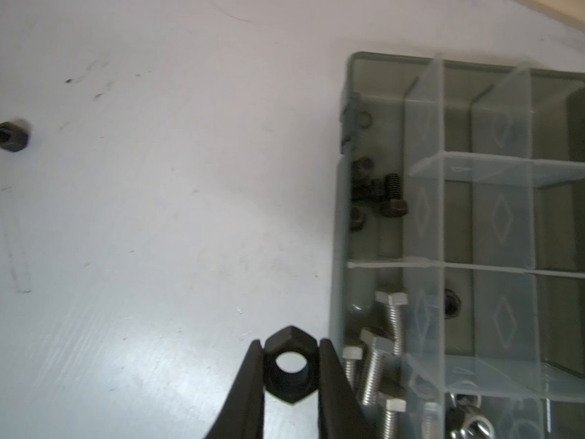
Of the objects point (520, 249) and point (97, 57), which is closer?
point (520, 249)

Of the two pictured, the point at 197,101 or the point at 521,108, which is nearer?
the point at 521,108

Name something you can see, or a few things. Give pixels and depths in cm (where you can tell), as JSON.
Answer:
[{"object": "lone black nut", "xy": [451, 302], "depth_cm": 21.1}, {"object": "grey organizer case", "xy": [344, 235]}]

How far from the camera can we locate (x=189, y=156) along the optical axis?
22.5cm

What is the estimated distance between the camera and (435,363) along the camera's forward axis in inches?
6.38

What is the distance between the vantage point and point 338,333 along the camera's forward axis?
0.171 meters

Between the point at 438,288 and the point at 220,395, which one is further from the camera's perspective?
the point at 220,395

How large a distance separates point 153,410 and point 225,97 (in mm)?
261

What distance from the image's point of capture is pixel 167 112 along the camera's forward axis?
0.228 metres

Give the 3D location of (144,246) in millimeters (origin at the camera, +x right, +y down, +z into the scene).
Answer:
(-130, 22, 216)

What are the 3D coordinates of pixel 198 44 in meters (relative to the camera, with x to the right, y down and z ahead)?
(-0.092, -0.160, 0.236)

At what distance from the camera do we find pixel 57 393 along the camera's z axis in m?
0.202

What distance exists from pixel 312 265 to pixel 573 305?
0.211m

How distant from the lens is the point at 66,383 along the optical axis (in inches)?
7.98

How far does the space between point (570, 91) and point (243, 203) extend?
290 millimetres

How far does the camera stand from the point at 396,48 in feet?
0.795

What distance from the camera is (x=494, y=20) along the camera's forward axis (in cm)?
24.9

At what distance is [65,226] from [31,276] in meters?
0.047
